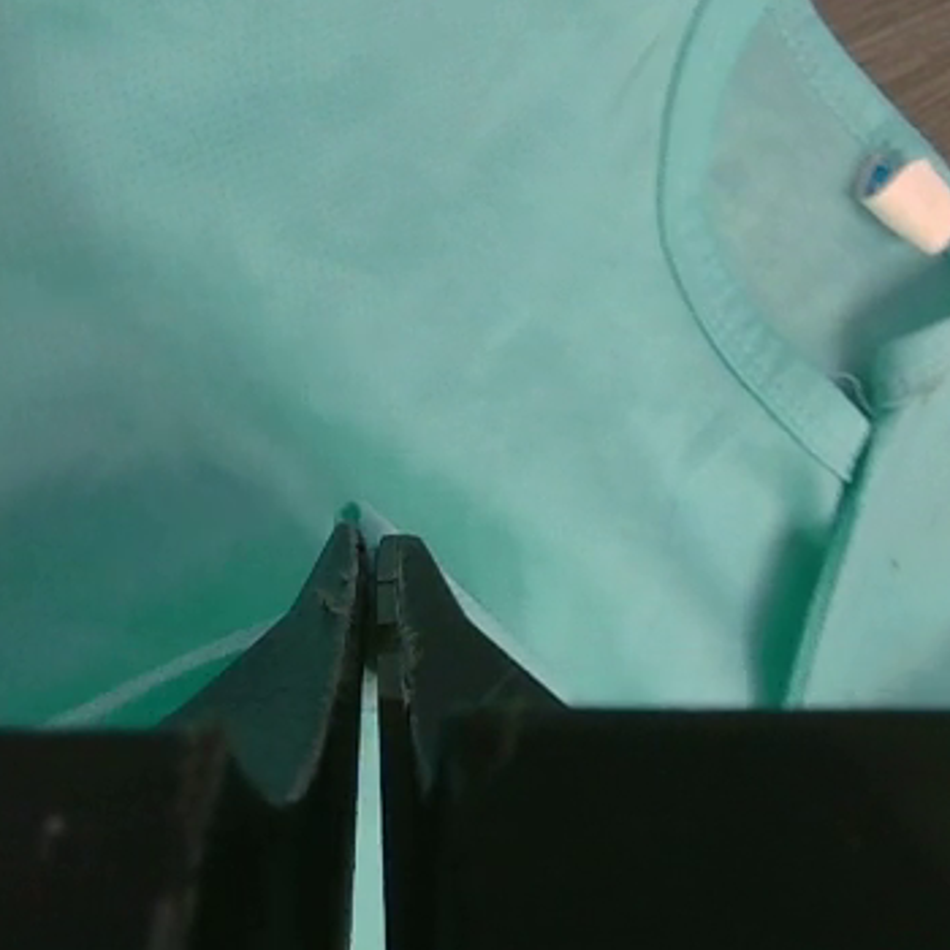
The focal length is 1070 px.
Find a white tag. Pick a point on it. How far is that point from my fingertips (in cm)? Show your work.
Where the fingertips would meet: pixel (377, 546), depth: about 14.9 cm
White tag: pixel (916, 199), depth: about 24.3 cm
Forward = object depth - fingertip depth = 24.3 - 14.9 = 9.4 cm
Right of the fingertips: about 12.1 cm
Down from the fingertips: about -6.8 cm
Total distance = sqrt(forward^2 + right^2 + down^2) = sqrt(9.4^2 + 12.1^2 + (-6.8)^2) = 16.8 cm
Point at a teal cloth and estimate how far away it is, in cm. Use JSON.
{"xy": [82, 177], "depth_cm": 15.6}
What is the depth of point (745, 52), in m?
0.220
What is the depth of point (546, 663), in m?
0.217
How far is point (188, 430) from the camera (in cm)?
17.1
